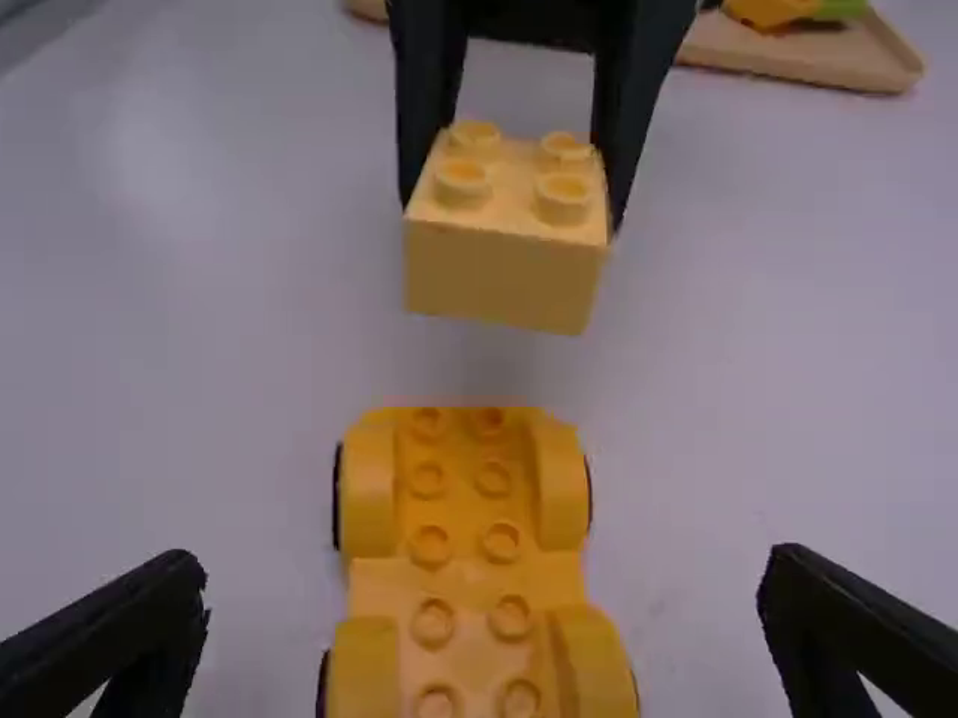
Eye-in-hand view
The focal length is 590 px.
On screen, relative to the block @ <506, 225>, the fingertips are lower.
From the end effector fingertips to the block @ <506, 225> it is 0.056 m.
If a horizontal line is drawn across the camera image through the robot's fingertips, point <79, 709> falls below it.
